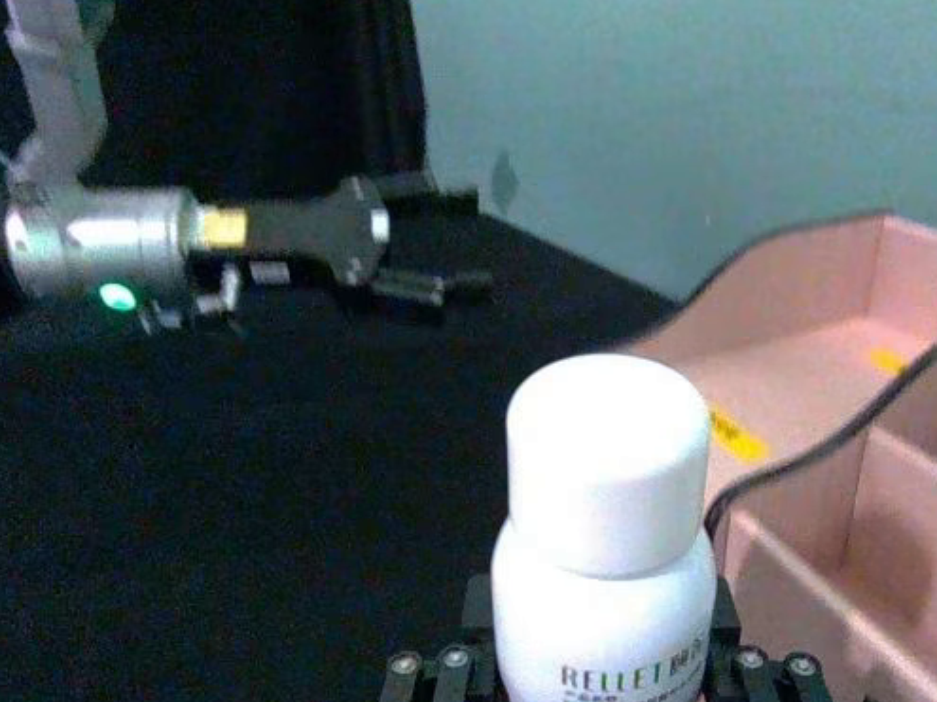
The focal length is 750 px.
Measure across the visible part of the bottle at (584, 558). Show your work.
True span ~ 3.8 cm
Edges: (492, 562), (711, 554)
Apparent span = sqrt((711 - 492)**2 + (562 - 554)**2) = 219 px
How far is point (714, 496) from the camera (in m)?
0.260
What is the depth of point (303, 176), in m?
0.948
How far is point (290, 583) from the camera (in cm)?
34.7
